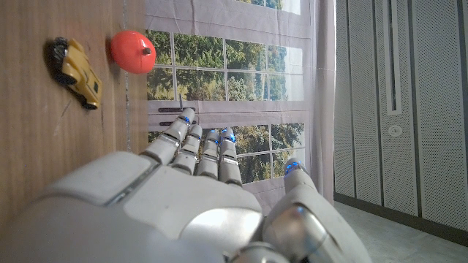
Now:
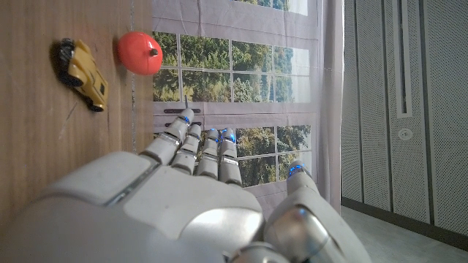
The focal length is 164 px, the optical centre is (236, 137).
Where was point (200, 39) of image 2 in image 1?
[194, 38]
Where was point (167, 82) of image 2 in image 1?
[161, 81]
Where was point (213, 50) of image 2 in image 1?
[207, 48]
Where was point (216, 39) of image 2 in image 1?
[210, 38]
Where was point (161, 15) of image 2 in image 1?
[154, 14]
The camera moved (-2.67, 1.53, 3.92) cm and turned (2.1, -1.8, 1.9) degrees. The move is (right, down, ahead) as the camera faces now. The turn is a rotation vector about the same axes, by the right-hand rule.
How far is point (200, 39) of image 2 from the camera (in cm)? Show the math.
Match in image 1: (194, 38)
Lens distortion: small, but non-square pixels can throw off triangulation
Estimated depth ~ 58.2 cm
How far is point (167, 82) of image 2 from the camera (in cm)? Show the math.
Match in image 1: (161, 81)
Lens distortion: small, but non-square pixels can throw off triangulation
Estimated depth ~ 55.9 cm
